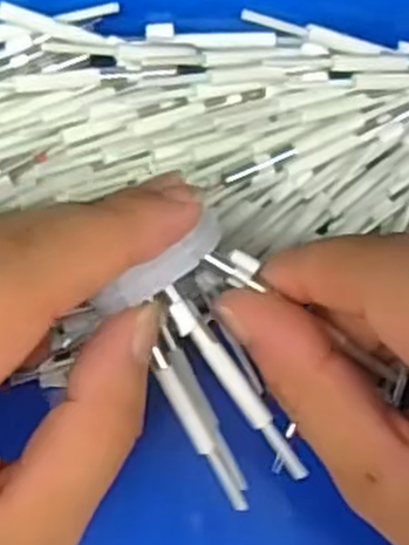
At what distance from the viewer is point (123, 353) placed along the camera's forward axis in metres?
0.200

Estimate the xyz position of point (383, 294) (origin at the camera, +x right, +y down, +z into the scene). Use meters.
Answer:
(0.040, 0.005, 0.196)

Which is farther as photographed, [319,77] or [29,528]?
[319,77]

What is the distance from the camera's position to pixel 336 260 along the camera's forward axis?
8.11 inches

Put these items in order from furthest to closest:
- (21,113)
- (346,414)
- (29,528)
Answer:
(21,113) → (346,414) → (29,528)

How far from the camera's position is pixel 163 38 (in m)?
0.271

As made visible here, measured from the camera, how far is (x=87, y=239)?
18.4 cm

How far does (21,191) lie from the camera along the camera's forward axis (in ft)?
0.837

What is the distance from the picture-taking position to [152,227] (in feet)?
0.637

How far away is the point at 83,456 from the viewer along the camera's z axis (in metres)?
0.194

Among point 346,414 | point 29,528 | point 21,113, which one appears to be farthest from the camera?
point 21,113

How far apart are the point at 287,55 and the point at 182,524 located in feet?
0.509

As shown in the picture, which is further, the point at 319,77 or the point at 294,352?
the point at 319,77

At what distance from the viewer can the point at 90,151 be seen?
0.261m

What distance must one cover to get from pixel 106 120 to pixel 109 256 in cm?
8.5

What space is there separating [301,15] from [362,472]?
5.76 inches

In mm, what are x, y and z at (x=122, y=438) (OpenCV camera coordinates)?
(-19, 39, 200)

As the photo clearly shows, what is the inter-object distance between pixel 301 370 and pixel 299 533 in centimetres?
9.5

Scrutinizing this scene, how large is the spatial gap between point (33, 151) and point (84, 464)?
0.103m

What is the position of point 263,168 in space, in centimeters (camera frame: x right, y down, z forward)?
(1.7, -3.0, 26.7)

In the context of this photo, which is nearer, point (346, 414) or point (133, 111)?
point (346, 414)

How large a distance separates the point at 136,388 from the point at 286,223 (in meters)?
0.095

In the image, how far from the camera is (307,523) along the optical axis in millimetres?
282
